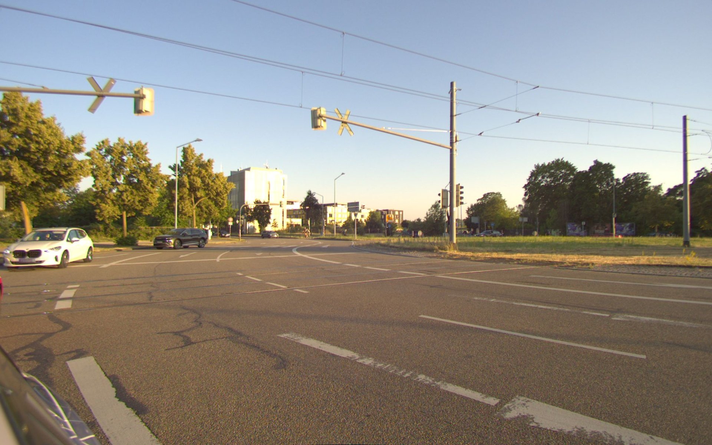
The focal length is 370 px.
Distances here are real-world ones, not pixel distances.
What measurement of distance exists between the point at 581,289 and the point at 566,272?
3.26 meters

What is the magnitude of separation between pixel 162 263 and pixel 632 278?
1717 cm

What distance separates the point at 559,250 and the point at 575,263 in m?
7.85

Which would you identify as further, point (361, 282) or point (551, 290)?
point (361, 282)

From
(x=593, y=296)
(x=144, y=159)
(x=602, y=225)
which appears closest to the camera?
(x=593, y=296)

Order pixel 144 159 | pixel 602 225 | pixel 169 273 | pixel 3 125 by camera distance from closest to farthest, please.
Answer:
pixel 169 273
pixel 3 125
pixel 144 159
pixel 602 225

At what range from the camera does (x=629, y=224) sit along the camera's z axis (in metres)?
75.7

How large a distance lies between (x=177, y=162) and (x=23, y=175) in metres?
16.8

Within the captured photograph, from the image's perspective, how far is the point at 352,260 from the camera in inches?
640

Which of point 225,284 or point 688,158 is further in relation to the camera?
point 688,158

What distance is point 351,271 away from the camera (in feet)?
39.7

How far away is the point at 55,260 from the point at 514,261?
17868 millimetres

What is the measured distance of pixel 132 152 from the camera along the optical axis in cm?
3210

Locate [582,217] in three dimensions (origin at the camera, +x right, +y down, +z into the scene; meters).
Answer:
(48.44, -0.80, 77.34)

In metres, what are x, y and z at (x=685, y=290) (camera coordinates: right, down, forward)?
(7.19, 1.45, 7.95)

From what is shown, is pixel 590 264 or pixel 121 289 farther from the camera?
pixel 590 264

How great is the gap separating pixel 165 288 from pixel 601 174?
8556cm

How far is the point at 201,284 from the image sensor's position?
967 cm

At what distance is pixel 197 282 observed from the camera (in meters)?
10.2

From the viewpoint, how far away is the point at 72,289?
9.38 meters

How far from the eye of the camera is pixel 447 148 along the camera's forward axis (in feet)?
62.4

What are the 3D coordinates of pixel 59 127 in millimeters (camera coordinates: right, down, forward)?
(-17335, -5414, 22083)

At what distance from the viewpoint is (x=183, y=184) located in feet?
126
